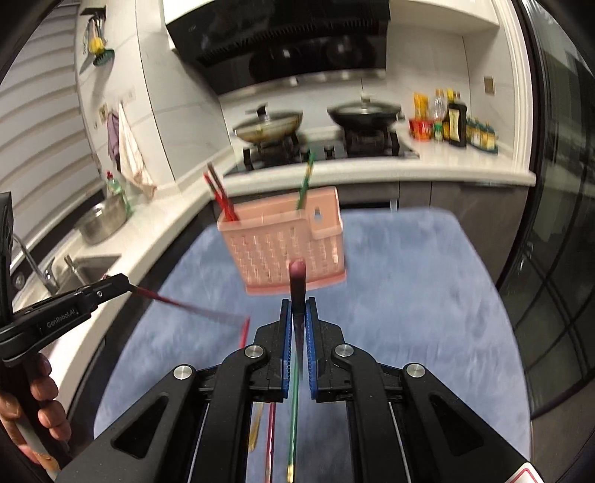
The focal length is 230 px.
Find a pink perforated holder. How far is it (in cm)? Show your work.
Pixel: (273, 233)
Edge pixels: (230, 254), (342, 233)
Span in the image = √((342 − 230)² + (254 − 233)²) = 114 px
True span ≈ 17.9 cm
Distance from the camera = focal length × true span ÷ span in the image = 230 × 17.9 ÷ 114 = 36.1 cm
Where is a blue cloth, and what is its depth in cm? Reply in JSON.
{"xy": [418, 297], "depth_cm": 33.6}
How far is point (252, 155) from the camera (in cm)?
96.3
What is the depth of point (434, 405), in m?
0.048
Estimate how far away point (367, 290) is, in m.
0.371
